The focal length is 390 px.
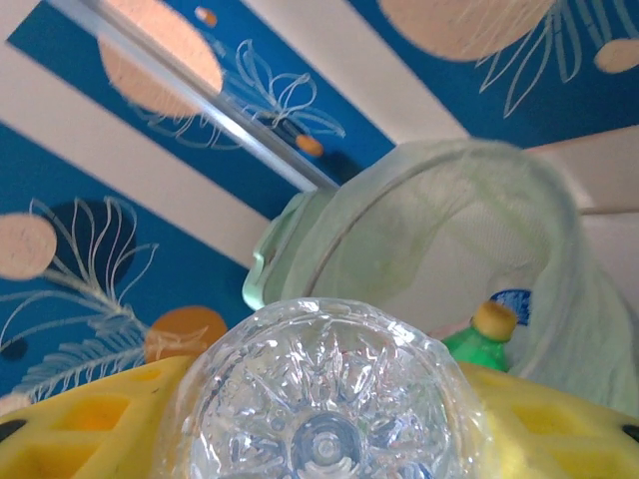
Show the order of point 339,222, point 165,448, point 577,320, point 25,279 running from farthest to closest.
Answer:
point 25,279
point 339,222
point 577,320
point 165,448

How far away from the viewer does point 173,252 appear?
0.73 metres

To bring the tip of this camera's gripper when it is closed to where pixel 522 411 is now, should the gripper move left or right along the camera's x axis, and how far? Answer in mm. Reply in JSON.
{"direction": "right", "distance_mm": 35}

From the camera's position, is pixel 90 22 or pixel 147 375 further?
pixel 90 22

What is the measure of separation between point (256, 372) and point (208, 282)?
27.85 inches

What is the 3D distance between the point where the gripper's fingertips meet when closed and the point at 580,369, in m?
0.17

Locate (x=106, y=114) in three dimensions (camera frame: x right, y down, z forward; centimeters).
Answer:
(-36.5, -21.7, 67.2)

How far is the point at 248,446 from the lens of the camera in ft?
0.25

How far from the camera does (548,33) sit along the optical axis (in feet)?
1.16

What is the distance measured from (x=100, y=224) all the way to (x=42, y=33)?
1.038ft

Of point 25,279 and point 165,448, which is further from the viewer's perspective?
point 25,279

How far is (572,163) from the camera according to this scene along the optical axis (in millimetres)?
481

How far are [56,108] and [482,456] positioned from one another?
0.77 metres

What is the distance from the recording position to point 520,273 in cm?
40.0

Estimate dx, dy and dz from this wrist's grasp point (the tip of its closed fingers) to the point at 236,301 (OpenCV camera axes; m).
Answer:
(-0.164, 0.091, 0.693)

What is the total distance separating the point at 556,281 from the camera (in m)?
0.20

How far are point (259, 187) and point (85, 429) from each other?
764 millimetres

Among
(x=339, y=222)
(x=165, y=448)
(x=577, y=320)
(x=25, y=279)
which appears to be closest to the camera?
(x=165, y=448)

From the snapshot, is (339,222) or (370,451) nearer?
(370,451)

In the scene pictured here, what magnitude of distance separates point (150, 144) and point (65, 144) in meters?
0.13

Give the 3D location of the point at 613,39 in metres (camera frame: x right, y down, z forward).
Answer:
(0.254, -0.172, 0.334)

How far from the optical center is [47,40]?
0.63 metres

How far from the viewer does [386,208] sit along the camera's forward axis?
0.41m

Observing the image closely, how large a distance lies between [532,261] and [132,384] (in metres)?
0.40

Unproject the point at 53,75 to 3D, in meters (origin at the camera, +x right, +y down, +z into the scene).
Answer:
(-0.431, -0.268, 0.633)

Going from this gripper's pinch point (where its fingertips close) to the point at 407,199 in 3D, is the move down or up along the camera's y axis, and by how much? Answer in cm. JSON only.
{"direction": "up", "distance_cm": 7.5}

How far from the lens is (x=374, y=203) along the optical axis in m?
0.41
